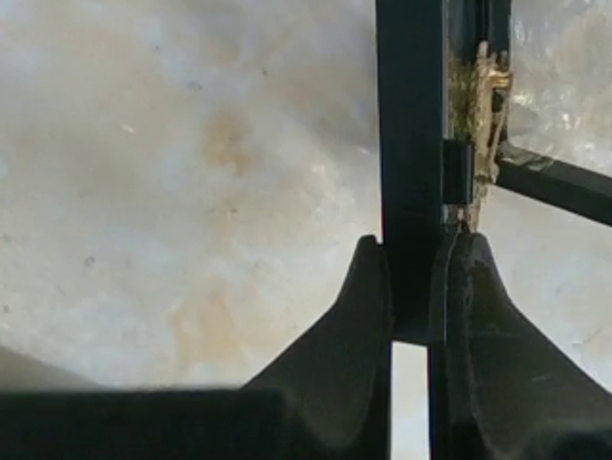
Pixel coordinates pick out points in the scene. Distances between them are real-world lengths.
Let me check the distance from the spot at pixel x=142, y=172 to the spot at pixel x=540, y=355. 5.0 inches
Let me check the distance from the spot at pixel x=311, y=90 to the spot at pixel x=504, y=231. 2.6 inches
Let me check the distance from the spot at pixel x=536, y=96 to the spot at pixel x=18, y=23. 4.8 inches
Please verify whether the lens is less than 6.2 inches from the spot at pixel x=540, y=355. Yes
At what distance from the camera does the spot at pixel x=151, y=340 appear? 8.4 inches
